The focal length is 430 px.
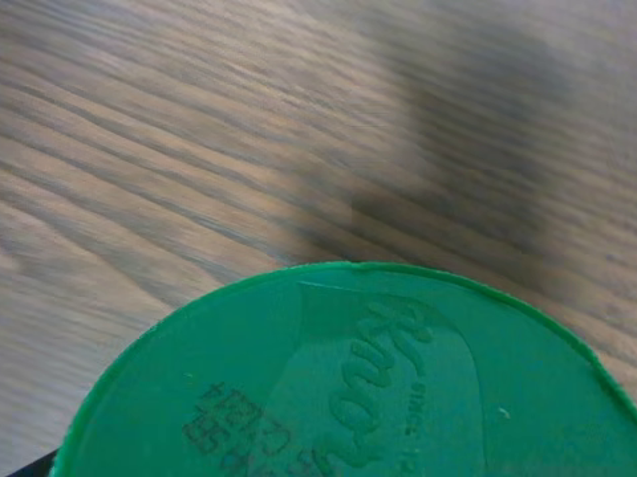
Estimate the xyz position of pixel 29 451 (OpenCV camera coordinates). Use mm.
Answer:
(-100, 74, 158)

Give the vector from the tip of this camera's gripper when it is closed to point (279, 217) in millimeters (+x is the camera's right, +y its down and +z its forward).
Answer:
(-22, -42, 74)

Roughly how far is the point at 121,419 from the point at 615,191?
0.186m

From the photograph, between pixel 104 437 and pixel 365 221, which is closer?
pixel 104 437

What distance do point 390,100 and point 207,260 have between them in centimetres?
9.8

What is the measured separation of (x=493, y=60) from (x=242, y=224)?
126 millimetres

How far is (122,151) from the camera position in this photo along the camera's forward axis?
0.178m

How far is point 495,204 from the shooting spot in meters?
0.166

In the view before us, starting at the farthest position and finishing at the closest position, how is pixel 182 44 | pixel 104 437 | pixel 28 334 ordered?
1. pixel 182 44
2. pixel 28 334
3. pixel 104 437

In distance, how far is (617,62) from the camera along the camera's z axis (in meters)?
0.176

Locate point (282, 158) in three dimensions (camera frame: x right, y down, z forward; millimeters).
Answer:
(-14, -32, 174)

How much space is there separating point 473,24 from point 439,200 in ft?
0.269

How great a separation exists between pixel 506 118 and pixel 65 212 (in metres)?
0.180

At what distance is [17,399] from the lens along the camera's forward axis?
161 mm

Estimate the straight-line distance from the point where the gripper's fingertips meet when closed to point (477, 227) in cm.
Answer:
9.7

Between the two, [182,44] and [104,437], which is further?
[182,44]

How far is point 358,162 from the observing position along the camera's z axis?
0.565ft

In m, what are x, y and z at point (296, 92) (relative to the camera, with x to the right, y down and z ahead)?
(-0.009, -0.060, 0.179)

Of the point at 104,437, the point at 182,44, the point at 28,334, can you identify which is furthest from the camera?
the point at 182,44

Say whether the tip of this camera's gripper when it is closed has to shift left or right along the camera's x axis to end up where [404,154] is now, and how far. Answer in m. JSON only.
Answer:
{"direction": "right", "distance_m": 0.028}

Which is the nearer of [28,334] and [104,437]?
[104,437]

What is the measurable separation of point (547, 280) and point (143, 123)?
0.172 m

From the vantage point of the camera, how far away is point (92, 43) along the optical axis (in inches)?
7.39

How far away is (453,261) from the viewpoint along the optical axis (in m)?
0.163

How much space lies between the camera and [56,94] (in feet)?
0.603

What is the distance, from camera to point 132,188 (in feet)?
0.572

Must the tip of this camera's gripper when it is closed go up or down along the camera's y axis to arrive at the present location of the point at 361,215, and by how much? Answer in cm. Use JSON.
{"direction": "up", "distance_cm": 4.3}
